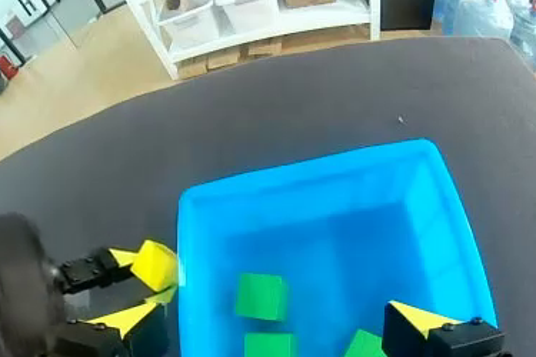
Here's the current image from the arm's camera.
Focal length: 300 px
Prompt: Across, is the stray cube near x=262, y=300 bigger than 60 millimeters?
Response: no

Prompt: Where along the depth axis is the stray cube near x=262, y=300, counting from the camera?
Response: 189 millimeters

